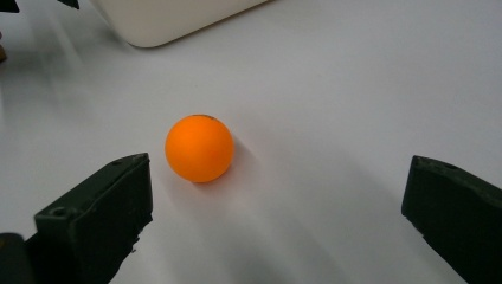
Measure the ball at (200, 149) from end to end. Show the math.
Physical size: about 4.0 cm
Endpoints: (165, 149), (235, 149)
Size in the image = 235 - 165 = 70 px
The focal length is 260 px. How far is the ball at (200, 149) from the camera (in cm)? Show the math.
Depth = focal length * physical size / size in the image = 260 * 4.0 / 70 = 14.9 cm
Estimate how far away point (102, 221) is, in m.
0.054
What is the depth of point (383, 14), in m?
0.274
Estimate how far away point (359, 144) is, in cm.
17.1
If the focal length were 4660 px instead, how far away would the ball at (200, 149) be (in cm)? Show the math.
Depth = focal length * physical size / size in the image = 4660 * 4.0 / 70 = 266.3 cm
